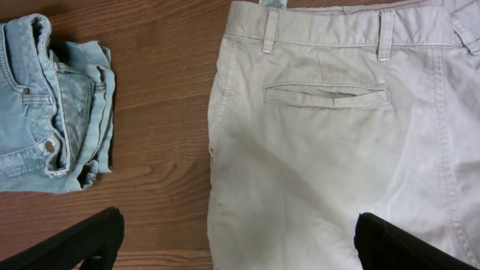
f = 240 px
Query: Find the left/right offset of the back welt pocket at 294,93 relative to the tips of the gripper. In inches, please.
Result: Looks like 2.7 in to the right.
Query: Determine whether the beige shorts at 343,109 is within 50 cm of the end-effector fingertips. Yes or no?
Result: Yes.
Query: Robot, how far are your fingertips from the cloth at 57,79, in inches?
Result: Around 12.9 in, I'd say.
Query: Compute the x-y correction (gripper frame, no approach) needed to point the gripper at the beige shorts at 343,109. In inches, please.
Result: It's 5.1 in to the right and 1.3 in down.
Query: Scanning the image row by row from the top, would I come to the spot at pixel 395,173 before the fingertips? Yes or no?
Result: Yes.
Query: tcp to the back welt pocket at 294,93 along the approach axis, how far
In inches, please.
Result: Looks like 9.4 in.
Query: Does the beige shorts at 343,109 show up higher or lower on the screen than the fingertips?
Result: In the shot, the beige shorts at 343,109 appears higher than the fingertips.
